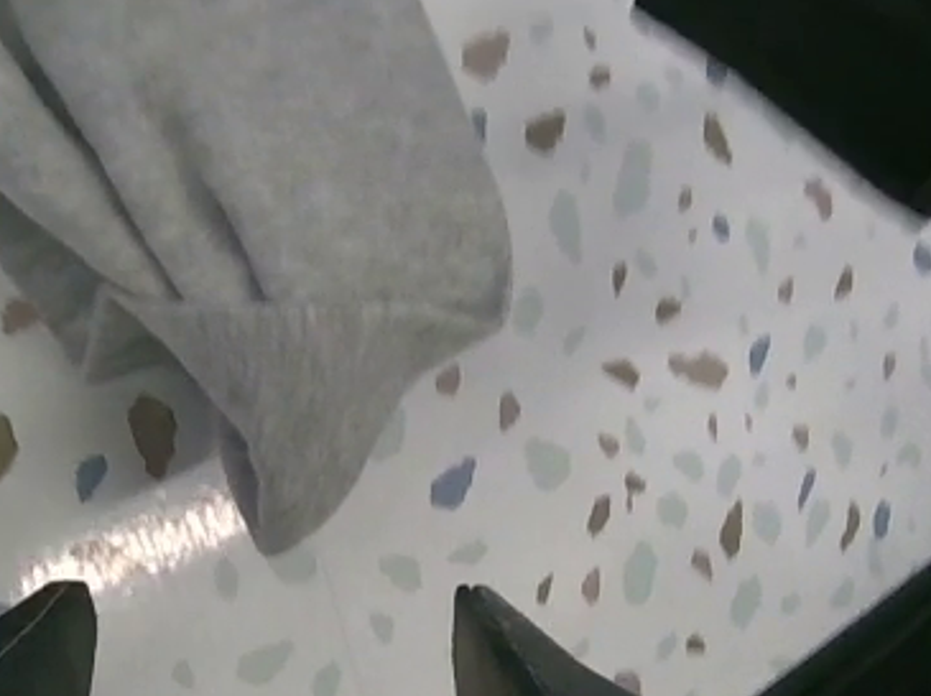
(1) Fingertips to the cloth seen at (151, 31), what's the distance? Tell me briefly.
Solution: The cloth seen at (151, 31) lies roughly 109 mm from the fingertips.
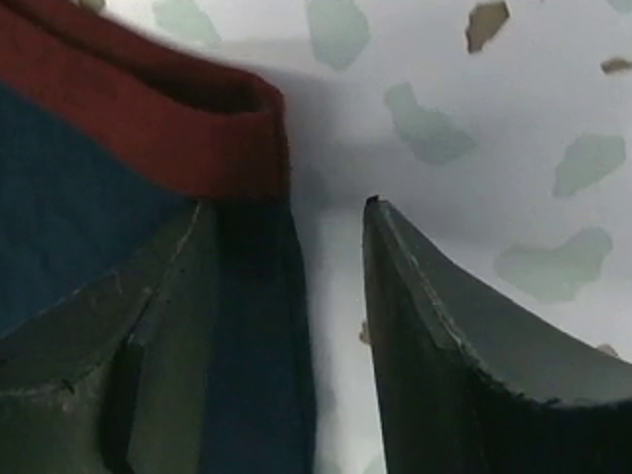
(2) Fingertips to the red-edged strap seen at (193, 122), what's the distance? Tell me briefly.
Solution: The red-edged strap seen at (193, 122) lies roughly 26 mm from the fingertips.
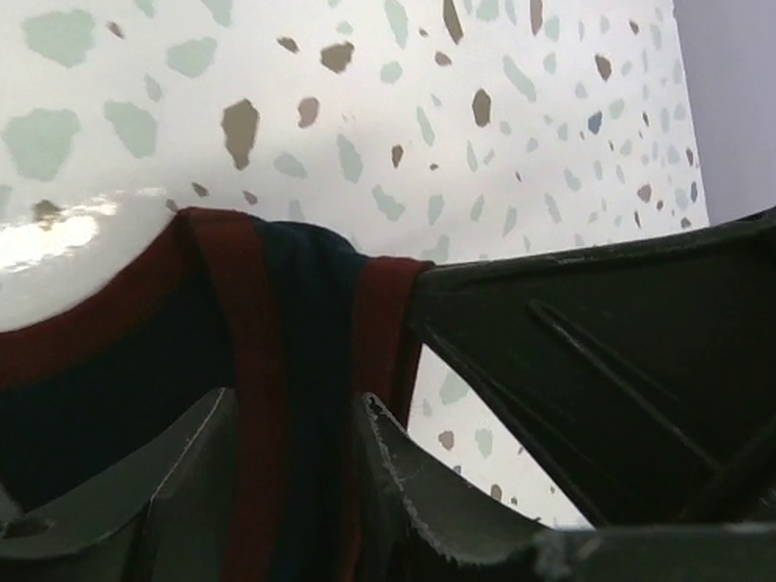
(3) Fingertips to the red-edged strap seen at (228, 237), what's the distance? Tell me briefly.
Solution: The red-edged strap seen at (228, 237) lies roughly 64 mm from the fingertips.
